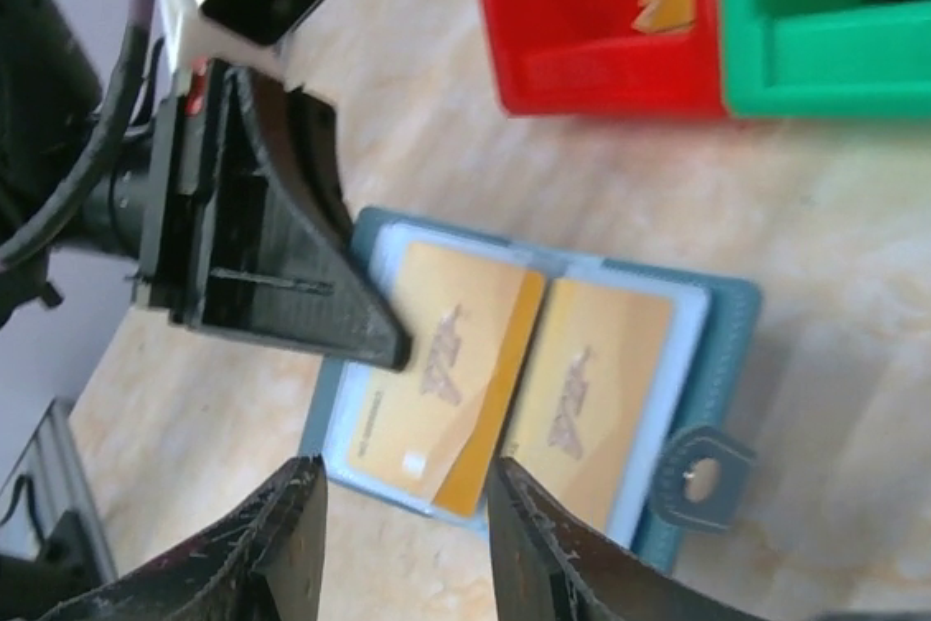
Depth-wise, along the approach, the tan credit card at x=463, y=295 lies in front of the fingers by 0.090 m.
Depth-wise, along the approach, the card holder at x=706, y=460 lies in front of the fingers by 0.022 m.
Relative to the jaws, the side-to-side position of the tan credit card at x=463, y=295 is 0.018 m to the right.
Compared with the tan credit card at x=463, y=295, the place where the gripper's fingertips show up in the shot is lower.
